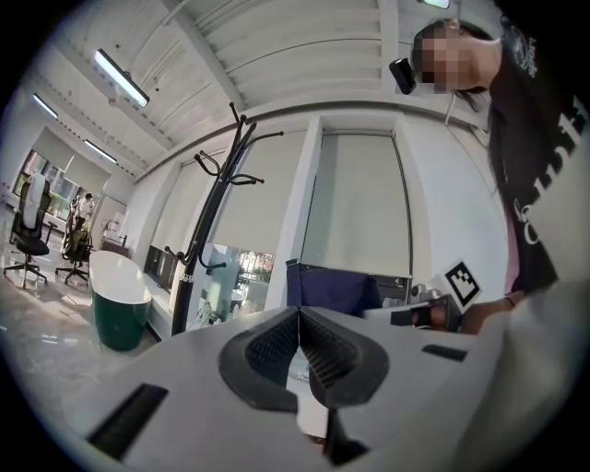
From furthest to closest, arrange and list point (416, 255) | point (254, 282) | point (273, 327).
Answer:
1. point (254, 282)
2. point (416, 255)
3. point (273, 327)

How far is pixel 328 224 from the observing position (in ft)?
3.31

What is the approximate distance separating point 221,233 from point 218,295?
2.424 feet

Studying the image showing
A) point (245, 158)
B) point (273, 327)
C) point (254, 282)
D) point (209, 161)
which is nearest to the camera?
point (273, 327)

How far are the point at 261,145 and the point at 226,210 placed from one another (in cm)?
92.8

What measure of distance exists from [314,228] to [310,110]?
1.42m

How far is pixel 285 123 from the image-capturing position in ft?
4.38

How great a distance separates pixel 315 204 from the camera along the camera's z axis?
1090 millimetres

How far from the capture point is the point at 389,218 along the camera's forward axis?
0.90 meters

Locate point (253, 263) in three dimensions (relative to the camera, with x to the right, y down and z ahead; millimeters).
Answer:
(-409, 252, 1254)

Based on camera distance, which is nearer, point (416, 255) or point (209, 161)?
point (416, 255)

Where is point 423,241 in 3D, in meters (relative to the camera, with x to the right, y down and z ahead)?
(0.767, 0.029, 0.673)

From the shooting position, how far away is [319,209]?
1.07 meters

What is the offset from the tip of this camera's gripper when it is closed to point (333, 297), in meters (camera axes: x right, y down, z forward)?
(0.040, 0.027, 0.061)

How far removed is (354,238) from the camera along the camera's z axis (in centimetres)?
92.7

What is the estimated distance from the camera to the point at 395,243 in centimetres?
83.8

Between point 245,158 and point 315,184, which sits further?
point 245,158

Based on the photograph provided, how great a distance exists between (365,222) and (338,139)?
98.8 centimetres

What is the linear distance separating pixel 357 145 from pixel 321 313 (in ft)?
5.18

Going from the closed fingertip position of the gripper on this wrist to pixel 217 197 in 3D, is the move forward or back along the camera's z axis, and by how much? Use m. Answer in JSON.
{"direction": "forward", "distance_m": 0.357}

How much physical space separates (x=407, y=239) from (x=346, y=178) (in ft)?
2.22

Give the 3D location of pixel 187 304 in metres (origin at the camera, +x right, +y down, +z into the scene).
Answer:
(-0.372, 0.234, 0.375)

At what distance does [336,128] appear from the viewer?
1.28 metres

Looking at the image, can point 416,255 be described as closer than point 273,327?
No

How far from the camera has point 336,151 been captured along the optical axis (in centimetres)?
122.1

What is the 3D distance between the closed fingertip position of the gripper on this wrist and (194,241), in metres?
0.46

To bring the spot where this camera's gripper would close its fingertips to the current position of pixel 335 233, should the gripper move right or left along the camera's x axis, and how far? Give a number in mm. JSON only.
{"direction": "right", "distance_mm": 265}
